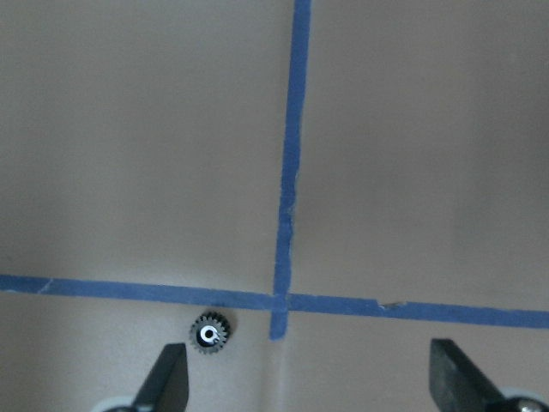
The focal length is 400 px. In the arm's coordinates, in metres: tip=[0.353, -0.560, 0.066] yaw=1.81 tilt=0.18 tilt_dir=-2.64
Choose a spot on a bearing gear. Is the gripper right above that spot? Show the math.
Bearing gear: at (210, 330)
Where the gripper would land: (303, 314)
Gap right in the image ≈ -0.053 m
Gap up in the image ≈ -0.008 m
Image right, in the arm's axes = (cos(yaw), sin(yaw)) = (cos(1.81), sin(1.81)) = (-0.237, 0.972)
Image up, in the arm's axes = (-sin(yaw), cos(yaw)) = (-0.972, -0.237)
Move = gap right · image right + gap up · image up = -0.053 · (-0.237, 0.972) + (-0.008) · (-0.972, -0.237) = (0.020, -0.050) m
New position = tip + move = (0.353, -0.560) + (0.020, -0.050) = (0.373, -0.610) m
Distance to move = √(0.020² + (-0.050)²) = 0.054 m
Lined up (within 0.02 m)? 0.054 ≥ 0.02, so no
